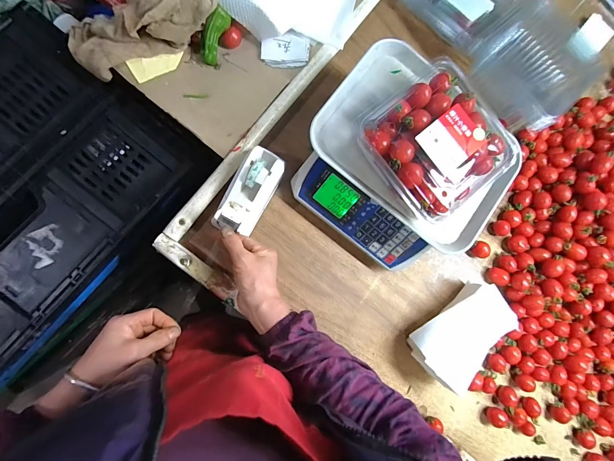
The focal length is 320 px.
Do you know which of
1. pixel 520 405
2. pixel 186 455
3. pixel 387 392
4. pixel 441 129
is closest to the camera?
pixel 186 455

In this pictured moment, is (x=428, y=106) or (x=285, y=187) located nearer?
(x=428, y=106)

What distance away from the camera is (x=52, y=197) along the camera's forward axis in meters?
0.53

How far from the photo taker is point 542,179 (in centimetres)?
58.8

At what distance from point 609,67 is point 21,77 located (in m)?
1.15

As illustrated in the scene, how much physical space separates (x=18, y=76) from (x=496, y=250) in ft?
2.95

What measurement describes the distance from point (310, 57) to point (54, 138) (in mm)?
453

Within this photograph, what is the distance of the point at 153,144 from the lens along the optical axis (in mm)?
566

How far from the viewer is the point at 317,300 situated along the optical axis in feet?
1.72

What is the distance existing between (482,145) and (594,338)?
47.2 centimetres

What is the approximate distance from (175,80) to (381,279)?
47.5 centimetres

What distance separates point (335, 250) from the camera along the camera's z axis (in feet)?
1.75

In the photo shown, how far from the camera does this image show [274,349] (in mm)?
365

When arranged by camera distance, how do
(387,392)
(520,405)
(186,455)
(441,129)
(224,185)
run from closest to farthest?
1. (186,455)
2. (387,392)
3. (441,129)
4. (224,185)
5. (520,405)

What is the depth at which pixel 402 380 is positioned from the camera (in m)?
0.54

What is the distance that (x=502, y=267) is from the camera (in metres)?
0.57

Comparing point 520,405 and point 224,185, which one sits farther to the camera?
point 520,405

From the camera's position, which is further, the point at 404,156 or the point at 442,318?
the point at 442,318

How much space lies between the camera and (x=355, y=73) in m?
0.45

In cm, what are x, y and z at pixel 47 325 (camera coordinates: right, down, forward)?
(-43.3, 15.9, 52.7)

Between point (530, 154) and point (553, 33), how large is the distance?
11.35 inches

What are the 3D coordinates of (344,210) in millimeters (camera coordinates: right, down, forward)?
(59, -31, 491)

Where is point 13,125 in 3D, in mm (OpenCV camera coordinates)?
(-490, -175, 527)
